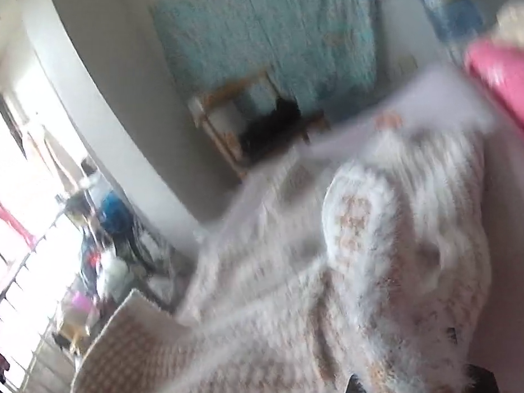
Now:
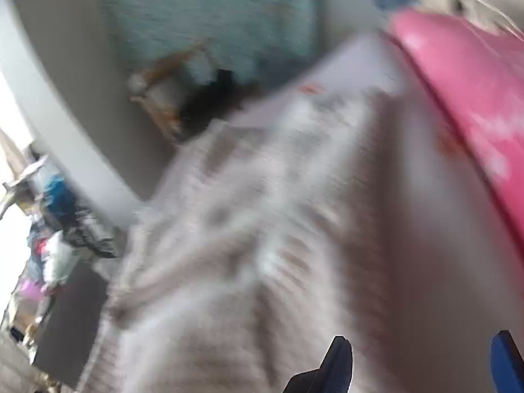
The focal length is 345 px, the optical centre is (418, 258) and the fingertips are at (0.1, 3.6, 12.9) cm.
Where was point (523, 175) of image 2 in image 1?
out of view
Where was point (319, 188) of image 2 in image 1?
[418, 226]
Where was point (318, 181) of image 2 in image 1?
[416, 219]
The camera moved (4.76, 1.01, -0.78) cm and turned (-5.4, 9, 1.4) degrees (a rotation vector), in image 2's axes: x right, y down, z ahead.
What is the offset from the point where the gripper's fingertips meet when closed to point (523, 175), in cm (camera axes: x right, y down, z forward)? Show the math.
In image 1: out of view, so can't triangulate
Estimated depth ≈ 24.9 cm
Right of the camera ≈ 8.0 cm
Down from the camera ≈ -6.3 cm
Offset = (right, down, depth) - fingertips = (8.0, -6.3, 24.9) - (0.1, 3.6, 12.9) = (7.9, -9.9, 12.0) cm
Between the fingers? no
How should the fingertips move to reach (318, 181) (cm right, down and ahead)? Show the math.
In image 1: (416, 219)
Lens distortion: too large to triangulate
Estimated depth ≈ 30.4 cm
Right of the camera ≈ -9.3 cm
Down from the camera ≈ -7.1 cm
Offset = (right, down, depth) - fingertips = (-9.3, -7.1, 30.4) - (0.1, 3.6, 12.9) = (-9.4, -10.7, 17.5) cm
Between the fingers? no
